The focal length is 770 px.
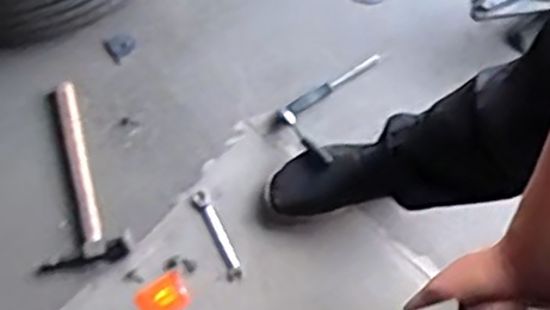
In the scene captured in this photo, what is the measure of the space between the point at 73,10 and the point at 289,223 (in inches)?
19.87

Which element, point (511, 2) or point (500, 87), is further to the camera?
point (511, 2)

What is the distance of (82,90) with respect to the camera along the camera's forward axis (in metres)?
1.346

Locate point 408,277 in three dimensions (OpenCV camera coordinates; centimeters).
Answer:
(21.1, 19.3, 121.9)

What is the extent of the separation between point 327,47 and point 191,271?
0.446m

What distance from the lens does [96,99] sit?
134.1 centimetres

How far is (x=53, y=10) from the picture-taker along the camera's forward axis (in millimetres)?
1282

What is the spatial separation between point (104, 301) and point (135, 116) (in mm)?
309

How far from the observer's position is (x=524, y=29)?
136.1cm

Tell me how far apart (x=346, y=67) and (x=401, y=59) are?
10.2 centimetres

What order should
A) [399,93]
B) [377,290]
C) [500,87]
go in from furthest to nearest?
[399,93] > [377,290] > [500,87]

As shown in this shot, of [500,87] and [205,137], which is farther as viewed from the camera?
[205,137]

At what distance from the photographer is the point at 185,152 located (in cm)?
130.9

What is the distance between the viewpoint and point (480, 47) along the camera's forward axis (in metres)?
1.366

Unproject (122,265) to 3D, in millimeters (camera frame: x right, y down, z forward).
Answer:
(-238, 172, 1243)

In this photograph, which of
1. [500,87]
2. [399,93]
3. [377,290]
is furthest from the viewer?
[399,93]

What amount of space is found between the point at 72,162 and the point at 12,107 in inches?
5.59

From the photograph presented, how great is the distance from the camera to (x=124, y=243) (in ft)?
4.101

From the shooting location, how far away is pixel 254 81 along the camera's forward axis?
1340 millimetres

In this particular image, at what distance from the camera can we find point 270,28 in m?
1.373

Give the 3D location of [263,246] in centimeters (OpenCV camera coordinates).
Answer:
(-1.8, 14.5, 124.7)

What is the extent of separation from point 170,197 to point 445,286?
0.814 metres

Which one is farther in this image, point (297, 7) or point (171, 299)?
point (297, 7)
